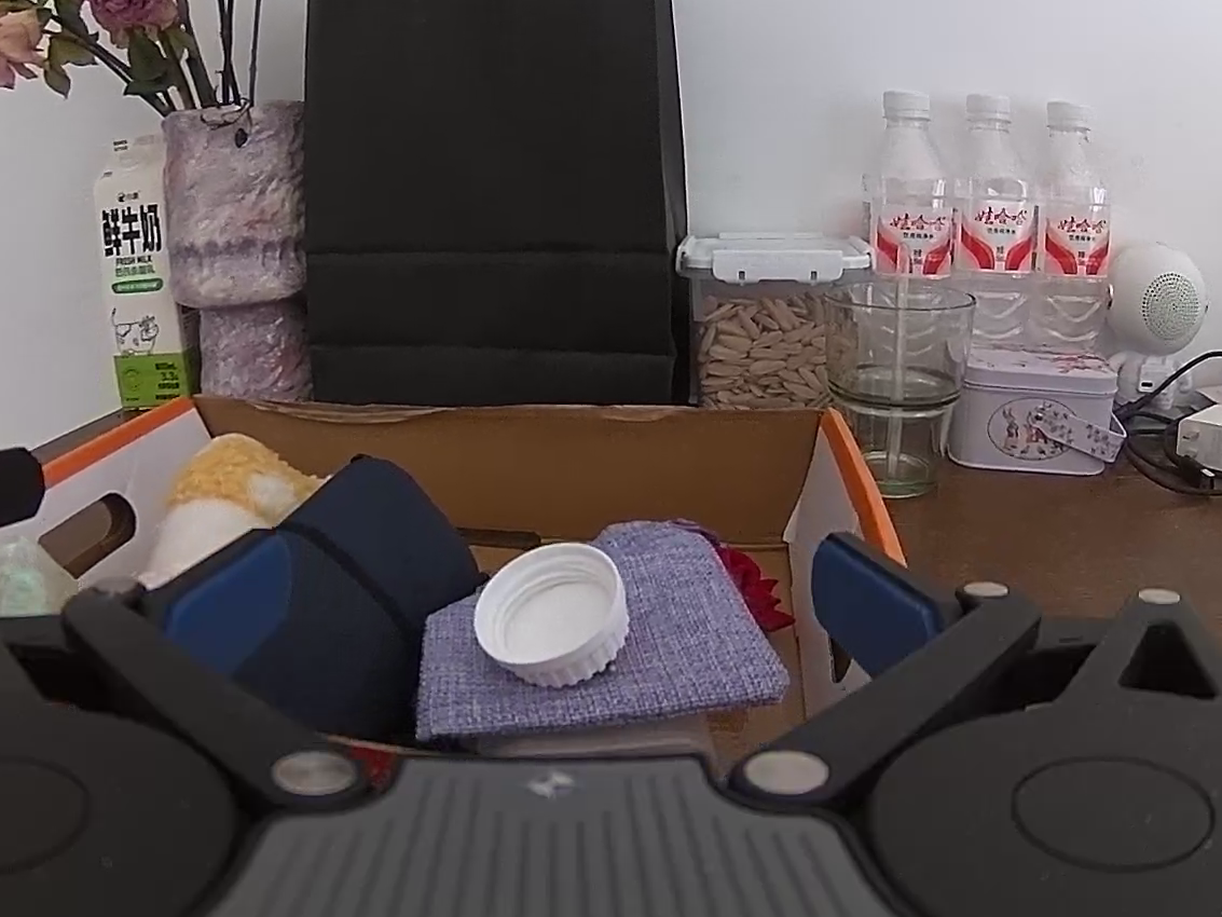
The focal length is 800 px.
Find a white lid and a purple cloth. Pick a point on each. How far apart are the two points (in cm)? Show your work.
White lid: at (758, 257), depth ≈ 46.1 cm
Purple cloth: at (692, 652), depth ≈ 21.0 cm
Gap across the image ≈ 16.0 cm
Depth gap = 46.1 − 21.0 = 25.1 cm
Distance = √(gap across the image² + depth gap²) = √(16.0² + 25.1²) = 29.8 cm
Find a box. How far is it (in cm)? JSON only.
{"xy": [519, 476], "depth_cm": 37.6}
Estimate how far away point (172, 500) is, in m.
0.28
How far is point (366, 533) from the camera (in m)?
0.26
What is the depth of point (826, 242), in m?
0.51
